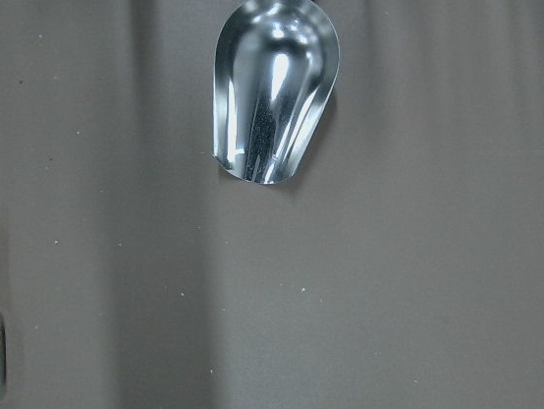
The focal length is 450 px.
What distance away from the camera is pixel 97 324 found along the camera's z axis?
378 mm

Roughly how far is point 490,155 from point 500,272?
3.78 inches

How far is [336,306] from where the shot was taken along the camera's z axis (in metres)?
0.376

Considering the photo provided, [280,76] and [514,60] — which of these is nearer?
[280,76]

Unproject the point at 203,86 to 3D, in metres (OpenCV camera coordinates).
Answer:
(-0.057, -0.100, 0.380)

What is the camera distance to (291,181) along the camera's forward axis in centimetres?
37.8

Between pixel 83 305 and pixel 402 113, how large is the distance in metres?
0.309

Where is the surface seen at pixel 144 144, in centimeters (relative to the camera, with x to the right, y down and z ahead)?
(-10.7, -5.1, 38.0)

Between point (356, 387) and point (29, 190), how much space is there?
31.8 centimetres

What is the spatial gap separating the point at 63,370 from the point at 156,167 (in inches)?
7.31

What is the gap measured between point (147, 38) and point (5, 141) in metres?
0.149

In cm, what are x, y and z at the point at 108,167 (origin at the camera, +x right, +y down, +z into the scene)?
(-13.7, -3.1, 38.0)

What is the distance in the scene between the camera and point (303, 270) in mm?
376

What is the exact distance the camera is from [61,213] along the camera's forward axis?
1.245 feet

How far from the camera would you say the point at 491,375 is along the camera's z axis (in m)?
0.374

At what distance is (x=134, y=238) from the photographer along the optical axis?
0.378 metres

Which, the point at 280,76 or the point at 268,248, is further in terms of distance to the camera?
the point at 268,248

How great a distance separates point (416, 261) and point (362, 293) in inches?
2.04

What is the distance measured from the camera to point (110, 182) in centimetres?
37.9

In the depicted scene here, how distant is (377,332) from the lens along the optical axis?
375mm
